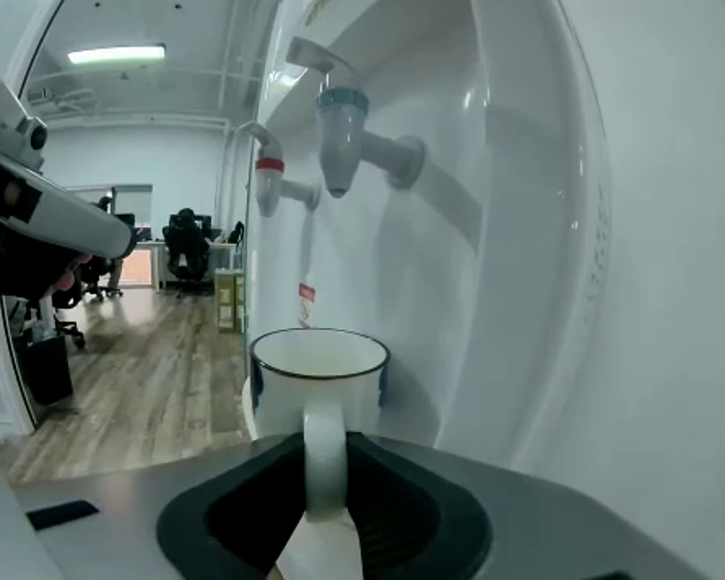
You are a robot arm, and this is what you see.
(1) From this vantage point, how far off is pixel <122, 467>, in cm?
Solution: 40.0cm
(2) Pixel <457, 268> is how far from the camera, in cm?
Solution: 11.1cm
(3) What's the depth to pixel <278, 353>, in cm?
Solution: 12.7cm
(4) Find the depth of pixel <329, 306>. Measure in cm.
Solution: 19.9cm
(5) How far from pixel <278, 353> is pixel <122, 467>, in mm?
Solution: 841mm
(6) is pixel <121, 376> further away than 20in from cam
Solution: Yes
